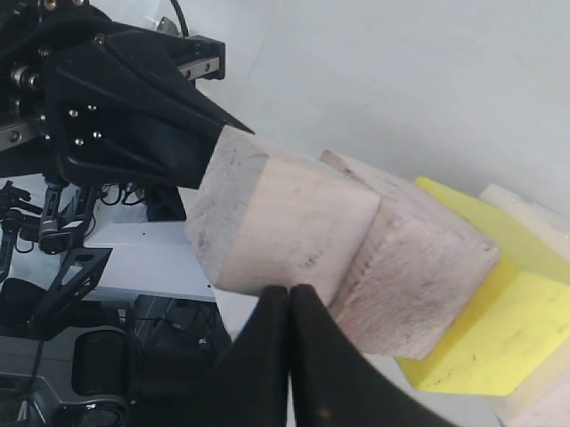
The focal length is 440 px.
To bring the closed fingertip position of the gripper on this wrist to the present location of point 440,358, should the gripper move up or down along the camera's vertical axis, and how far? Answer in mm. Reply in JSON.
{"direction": "down", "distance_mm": 24}

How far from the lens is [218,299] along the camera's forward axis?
2.074 feet

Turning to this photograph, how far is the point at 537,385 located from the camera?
180mm

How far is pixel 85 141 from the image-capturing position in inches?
7.67

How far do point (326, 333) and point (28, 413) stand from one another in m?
0.49

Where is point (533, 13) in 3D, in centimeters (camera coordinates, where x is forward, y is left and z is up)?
(32.1, -18.2, 13.2)

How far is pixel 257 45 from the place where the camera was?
0.78 m

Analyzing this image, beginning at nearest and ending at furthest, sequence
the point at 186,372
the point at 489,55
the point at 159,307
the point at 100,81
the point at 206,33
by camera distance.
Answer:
the point at 100,81, the point at 489,55, the point at 186,372, the point at 206,33, the point at 159,307

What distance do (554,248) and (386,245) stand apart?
109mm

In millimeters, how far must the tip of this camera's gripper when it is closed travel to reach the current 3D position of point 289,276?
11

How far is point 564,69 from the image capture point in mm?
291

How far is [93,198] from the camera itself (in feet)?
3.90

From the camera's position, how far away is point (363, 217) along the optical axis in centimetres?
12.7

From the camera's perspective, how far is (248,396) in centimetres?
6.8

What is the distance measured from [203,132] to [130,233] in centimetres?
124.2

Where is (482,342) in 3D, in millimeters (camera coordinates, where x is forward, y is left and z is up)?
(156, -70, -52)

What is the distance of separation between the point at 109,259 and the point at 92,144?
1254 millimetres

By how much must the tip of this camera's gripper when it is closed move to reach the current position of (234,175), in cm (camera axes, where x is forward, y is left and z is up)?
(0.2, 1.5, 3.9)

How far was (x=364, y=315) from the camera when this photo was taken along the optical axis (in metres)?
0.14

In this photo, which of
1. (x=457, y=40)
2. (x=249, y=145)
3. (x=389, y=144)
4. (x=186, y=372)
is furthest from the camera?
(x=186, y=372)

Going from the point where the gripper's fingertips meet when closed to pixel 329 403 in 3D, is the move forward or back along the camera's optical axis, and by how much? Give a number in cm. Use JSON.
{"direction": "back", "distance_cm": 5.4}

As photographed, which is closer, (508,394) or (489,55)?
(508,394)

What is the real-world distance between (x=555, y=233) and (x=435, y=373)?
0.09m

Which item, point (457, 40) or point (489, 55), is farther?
point (457, 40)

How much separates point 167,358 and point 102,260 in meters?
0.95

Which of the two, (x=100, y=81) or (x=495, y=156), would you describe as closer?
(x=100, y=81)

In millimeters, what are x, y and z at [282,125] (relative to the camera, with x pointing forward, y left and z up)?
(613, 1, 98)
